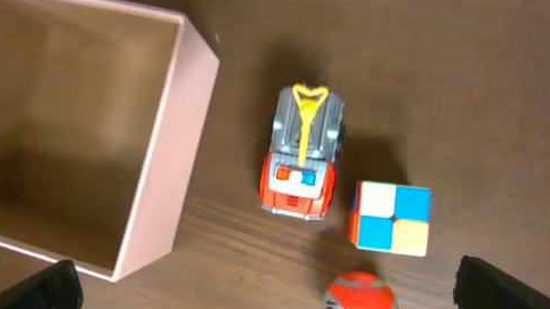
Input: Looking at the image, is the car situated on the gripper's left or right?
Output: right
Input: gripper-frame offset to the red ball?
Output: right: 7.4 centimetres, then down: 14.7 centimetres, then forward: 12.5 centimetres
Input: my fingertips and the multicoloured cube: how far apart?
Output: 20.4 centimetres
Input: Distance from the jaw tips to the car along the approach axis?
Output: 17.5 centimetres
